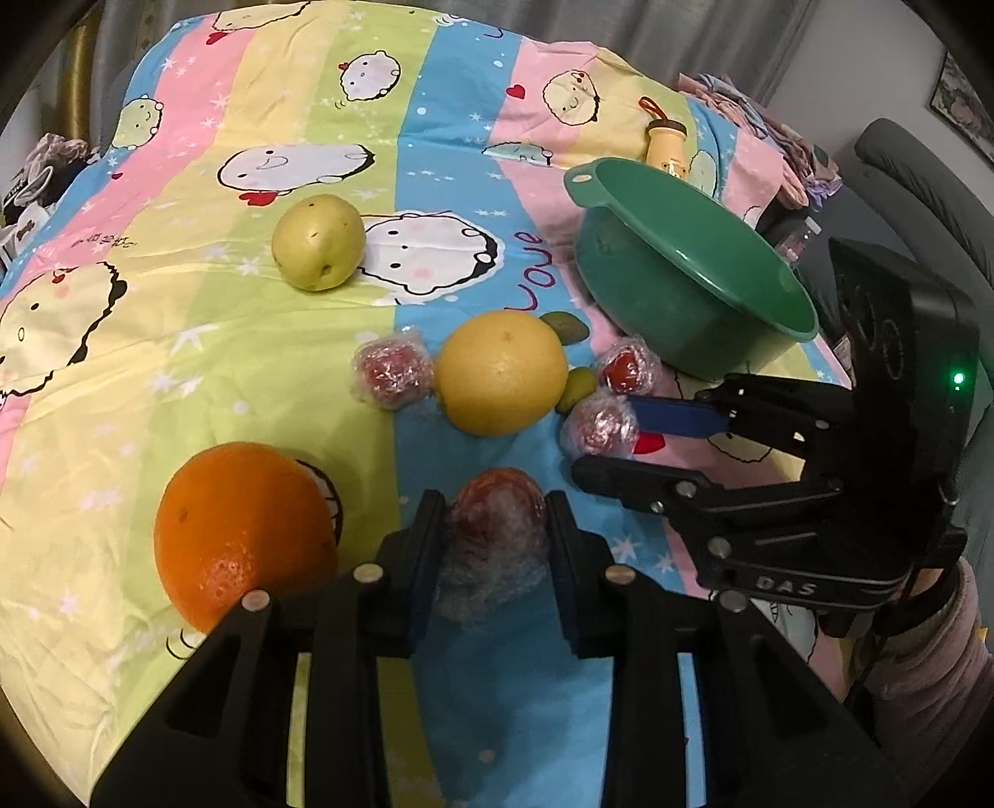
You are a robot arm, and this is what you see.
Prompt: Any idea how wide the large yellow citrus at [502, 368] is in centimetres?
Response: 5.5 cm

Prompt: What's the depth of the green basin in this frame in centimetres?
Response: 17.4 cm

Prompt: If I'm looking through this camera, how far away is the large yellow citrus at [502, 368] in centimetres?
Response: 14.3 cm

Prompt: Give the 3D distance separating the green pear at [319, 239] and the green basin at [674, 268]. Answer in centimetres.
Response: 18.4 cm

